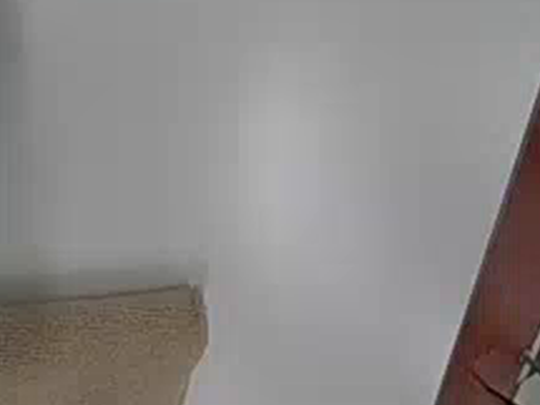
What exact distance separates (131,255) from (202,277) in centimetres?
5.3

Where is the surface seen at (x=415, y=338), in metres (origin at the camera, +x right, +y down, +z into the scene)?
(0.130, 0.123, 0.516)

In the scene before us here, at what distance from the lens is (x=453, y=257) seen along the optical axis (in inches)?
19.08

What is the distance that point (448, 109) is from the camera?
379 mm

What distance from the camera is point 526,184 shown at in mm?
2457

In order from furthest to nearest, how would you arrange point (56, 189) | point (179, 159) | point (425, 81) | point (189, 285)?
point (425, 81) → point (189, 285) → point (179, 159) → point (56, 189)

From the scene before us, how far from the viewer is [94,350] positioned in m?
0.27

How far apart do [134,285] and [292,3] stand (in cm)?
16.6

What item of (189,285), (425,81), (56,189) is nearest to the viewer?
(56,189)

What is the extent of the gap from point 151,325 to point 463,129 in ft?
0.85

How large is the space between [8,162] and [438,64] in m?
0.26

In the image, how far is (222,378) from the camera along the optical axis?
0.37m

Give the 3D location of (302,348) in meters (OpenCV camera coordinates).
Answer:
(0.023, 0.108, 0.415)

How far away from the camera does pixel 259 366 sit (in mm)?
392

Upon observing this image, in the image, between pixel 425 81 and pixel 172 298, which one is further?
pixel 425 81

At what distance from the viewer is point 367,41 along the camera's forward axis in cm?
30.5

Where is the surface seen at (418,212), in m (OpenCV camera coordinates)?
(0.108, 0.007, 0.418)

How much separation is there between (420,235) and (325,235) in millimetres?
105

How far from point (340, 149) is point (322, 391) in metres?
0.23

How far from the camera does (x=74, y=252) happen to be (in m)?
0.26

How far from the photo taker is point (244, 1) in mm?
247

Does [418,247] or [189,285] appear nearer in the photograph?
[189,285]

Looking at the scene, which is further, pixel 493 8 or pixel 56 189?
pixel 493 8
